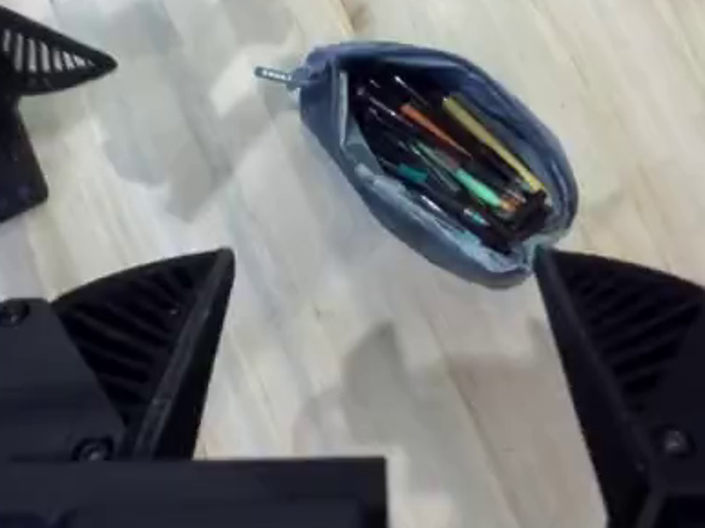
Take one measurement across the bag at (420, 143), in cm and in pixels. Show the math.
True size ≈ 11.7 cm
Edge pixels: (364, 200), (488, 76)
Size in the image = sqrt((488 - 364)^2 + (200 - 76)^2) = 175 px
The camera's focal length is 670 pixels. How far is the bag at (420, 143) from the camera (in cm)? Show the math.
Distance = focal length * true size / size in the image = 670 * 11.7 / 175 = 44.8 cm
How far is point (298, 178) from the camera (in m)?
0.542
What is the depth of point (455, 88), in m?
0.478
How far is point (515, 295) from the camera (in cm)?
51.3
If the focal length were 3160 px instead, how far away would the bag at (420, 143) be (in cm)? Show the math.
Distance = focal length * true size / size in the image = 3160 * 11.7 / 175 = 211.3 cm
